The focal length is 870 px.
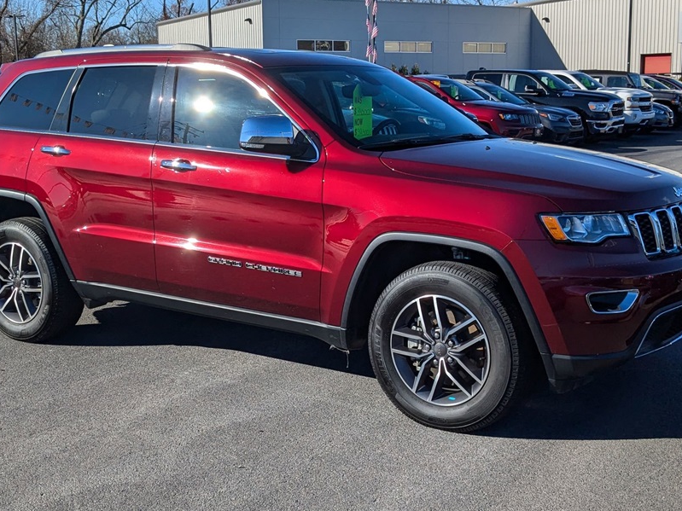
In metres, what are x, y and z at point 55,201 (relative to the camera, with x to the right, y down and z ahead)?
(-1.74, -0.33, 5.28)

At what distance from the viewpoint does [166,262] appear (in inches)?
192

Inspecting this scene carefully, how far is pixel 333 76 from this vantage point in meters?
5.10

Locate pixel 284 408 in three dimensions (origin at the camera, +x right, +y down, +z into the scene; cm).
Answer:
(-29, 78, 446)

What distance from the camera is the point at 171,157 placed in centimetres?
480

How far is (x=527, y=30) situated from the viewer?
55.8m

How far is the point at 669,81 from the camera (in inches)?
1198

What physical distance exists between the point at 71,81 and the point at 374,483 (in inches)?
129

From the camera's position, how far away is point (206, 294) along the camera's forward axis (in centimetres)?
482

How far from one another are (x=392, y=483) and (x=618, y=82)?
27.0m

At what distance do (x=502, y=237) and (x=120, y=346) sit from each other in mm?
2753

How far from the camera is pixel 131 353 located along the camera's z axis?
17.6 feet

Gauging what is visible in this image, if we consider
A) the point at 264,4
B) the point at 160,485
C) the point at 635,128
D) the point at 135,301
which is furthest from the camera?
the point at 264,4

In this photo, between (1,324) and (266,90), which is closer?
(266,90)

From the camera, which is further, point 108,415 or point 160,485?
point 108,415

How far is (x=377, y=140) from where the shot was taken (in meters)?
4.63

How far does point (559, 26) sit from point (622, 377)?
172 feet

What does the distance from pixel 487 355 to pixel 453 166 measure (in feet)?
2.97

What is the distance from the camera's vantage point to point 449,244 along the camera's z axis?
13.1 feet

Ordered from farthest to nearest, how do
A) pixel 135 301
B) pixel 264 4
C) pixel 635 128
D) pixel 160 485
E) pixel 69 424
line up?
pixel 264 4 > pixel 635 128 > pixel 135 301 > pixel 69 424 > pixel 160 485

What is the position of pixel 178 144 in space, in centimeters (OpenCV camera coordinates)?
(-90, -62, 484)

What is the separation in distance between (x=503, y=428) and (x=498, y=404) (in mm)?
269

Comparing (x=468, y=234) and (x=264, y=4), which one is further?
(x=264, y=4)
